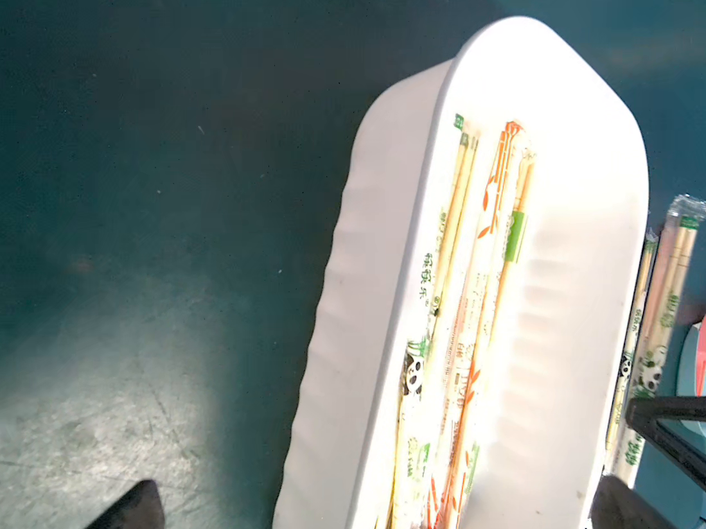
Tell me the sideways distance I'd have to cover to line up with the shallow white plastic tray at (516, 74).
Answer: Just about 2.2 inches to the right.
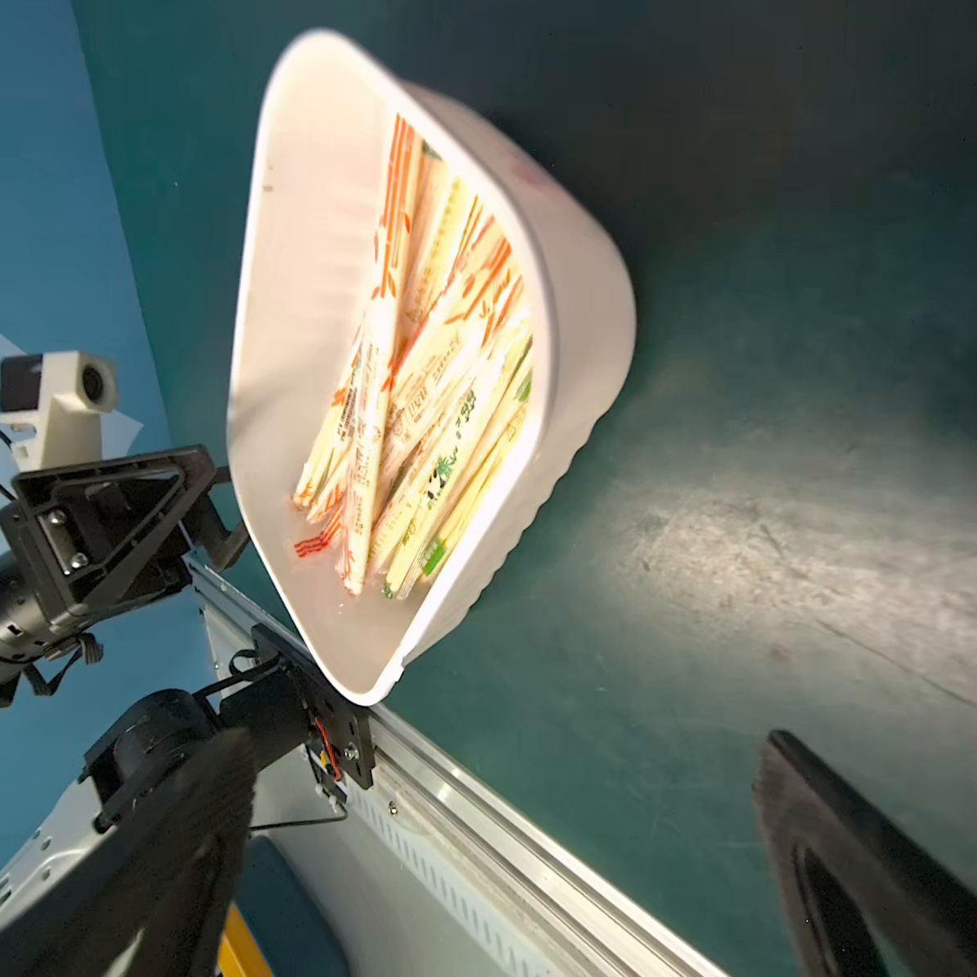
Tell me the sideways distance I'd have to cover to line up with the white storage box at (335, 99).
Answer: Just about 2.5 inches to the left.
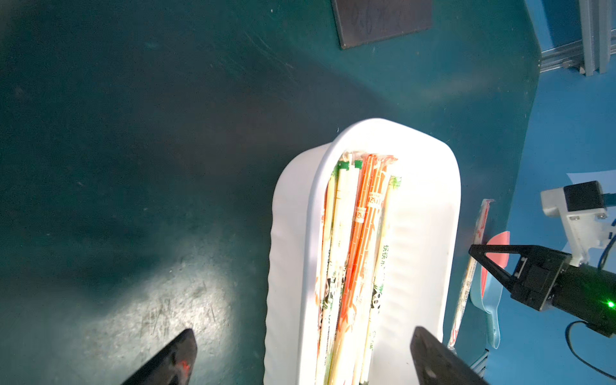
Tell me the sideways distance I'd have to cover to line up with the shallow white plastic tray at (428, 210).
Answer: Just about 4.4 inches to the right.
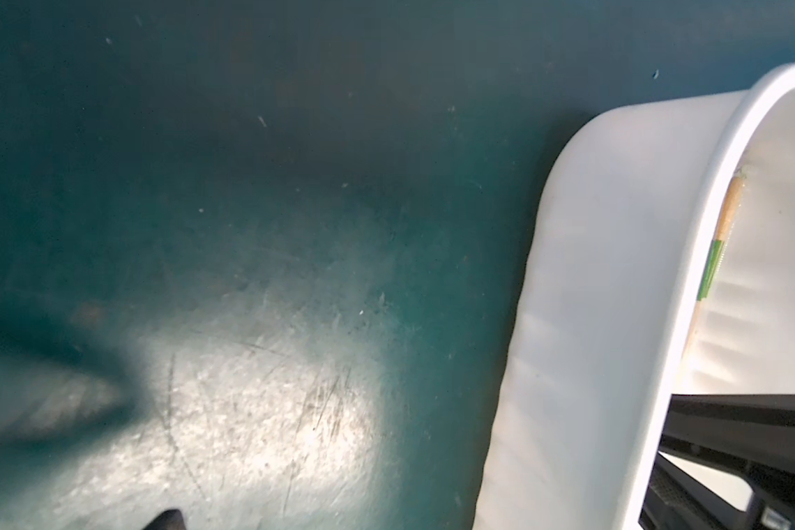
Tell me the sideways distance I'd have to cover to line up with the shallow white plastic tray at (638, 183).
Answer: Just about 2.3 inches to the right.
